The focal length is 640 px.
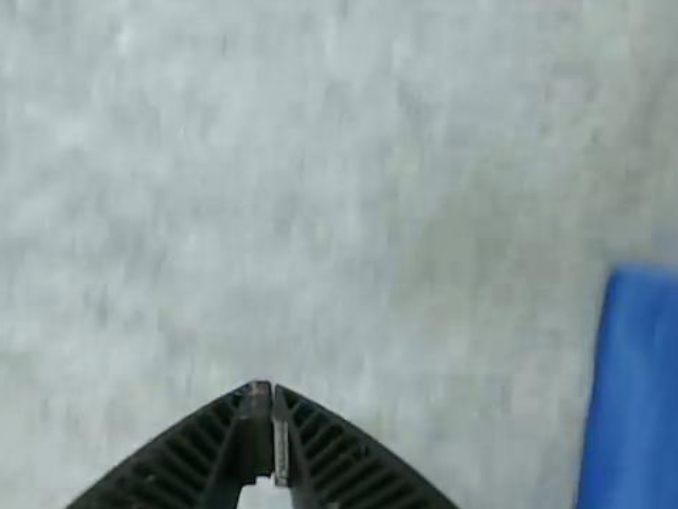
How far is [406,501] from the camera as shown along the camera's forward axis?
92mm

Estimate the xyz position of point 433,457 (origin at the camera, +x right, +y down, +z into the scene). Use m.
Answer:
(0.027, 0.059, 0.187)

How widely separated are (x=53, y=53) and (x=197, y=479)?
116 millimetres

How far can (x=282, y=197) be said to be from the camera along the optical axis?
0.165 metres

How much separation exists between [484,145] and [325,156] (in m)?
0.041

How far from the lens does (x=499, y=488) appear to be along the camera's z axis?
0.191 meters

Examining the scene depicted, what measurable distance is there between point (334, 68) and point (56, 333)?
0.335 ft

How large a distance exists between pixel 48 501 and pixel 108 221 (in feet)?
0.281

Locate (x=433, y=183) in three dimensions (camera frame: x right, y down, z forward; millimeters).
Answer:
(25, -18, 171)

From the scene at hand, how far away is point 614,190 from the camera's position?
0.175 meters

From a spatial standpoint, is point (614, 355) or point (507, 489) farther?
point (507, 489)

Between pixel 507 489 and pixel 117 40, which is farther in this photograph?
pixel 507 489

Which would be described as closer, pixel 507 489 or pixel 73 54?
pixel 73 54

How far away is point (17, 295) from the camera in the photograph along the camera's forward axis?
0.169 metres

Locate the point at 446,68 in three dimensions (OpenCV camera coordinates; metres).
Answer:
(0.027, -0.047, 0.167)

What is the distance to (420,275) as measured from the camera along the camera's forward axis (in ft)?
0.563

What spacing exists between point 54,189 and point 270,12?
71 millimetres

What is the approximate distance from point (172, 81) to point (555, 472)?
0.153 metres

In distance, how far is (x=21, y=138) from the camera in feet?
0.526

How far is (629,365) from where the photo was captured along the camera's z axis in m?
0.167

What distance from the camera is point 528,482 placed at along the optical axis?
0.191 meters
